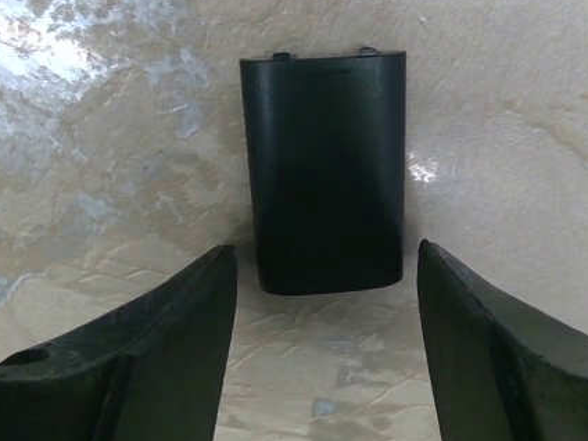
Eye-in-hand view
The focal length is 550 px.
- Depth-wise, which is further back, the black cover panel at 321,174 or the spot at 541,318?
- The black cover panel at 321,174.
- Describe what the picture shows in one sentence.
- A dark, smooth, roughly rectangular cover with two small tabs on one end lies on a mottled beige surface, between the two black fingers of a gripper.
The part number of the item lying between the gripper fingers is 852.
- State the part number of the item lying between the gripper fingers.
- The item's part number is 852.
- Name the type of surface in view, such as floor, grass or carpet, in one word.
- Floor
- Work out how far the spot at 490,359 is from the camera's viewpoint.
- Around 8.2 cm.
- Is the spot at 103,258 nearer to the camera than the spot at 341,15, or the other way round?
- The spot at 341,15.
